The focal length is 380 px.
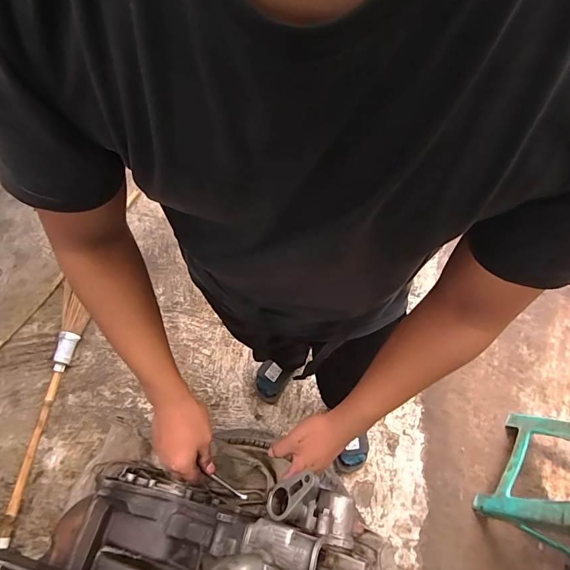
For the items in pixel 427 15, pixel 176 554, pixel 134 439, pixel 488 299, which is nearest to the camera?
pixel 427 15

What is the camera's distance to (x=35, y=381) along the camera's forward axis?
1291 millimetres

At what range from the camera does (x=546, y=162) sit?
0.655 ft

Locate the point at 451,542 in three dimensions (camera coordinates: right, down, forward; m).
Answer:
(0.481, 0.745, 1.078)

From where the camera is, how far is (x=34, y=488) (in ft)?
3.78

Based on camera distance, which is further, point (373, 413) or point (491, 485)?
point (491, 485)

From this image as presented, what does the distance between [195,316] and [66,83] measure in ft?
4.04

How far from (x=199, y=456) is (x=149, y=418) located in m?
0.88

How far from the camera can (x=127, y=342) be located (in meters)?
0.42

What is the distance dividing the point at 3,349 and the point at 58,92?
56.75 inches

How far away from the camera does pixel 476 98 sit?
17.9 centimetres

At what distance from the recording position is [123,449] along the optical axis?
0.69 m

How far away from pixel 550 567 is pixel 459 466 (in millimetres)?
331

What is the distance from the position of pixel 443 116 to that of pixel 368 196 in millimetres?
58

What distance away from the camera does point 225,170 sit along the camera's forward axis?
0.23m

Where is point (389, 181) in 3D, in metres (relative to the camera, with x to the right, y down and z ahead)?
(0.059, -0.057, 0.216)

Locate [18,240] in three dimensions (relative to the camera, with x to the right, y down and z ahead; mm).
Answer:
(-1019, -167, 1482)

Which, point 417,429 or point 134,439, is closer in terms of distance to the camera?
point 134,439

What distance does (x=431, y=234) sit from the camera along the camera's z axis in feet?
0.82

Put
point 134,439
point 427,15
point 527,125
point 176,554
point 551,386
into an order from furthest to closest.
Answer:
1. point 551,386
2. point 134,439
3. point 176,554
4. point 527,125
5. point 427,15

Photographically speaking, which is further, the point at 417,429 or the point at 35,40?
the point at 417,429

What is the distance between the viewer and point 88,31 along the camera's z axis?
0.19m

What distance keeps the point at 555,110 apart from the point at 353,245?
0.13m
